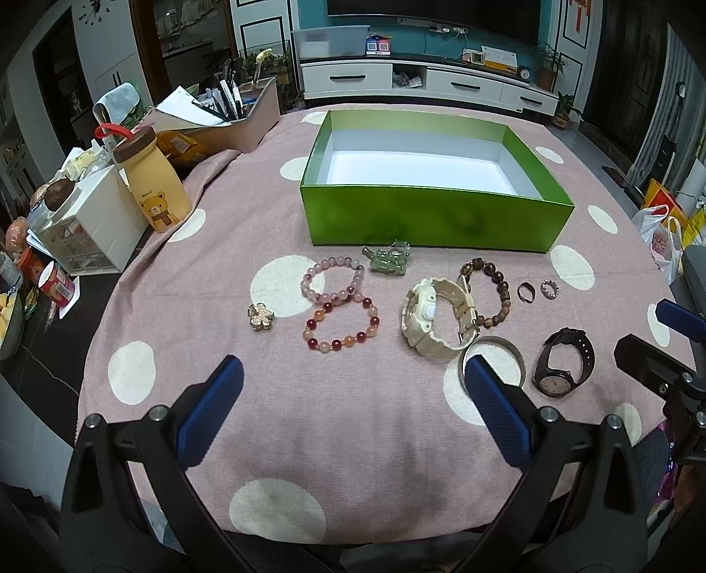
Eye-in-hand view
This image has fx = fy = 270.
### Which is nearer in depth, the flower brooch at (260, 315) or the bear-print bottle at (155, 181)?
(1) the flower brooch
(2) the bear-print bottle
1

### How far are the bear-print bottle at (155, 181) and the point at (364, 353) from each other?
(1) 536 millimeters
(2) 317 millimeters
2

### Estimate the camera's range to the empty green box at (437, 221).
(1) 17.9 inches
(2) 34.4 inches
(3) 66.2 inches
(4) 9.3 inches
4

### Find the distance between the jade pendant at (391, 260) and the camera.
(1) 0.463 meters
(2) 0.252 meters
2

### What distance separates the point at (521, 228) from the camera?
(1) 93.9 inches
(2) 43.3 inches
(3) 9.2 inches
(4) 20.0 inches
3

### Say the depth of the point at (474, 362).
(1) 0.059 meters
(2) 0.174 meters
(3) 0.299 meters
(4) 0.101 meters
4

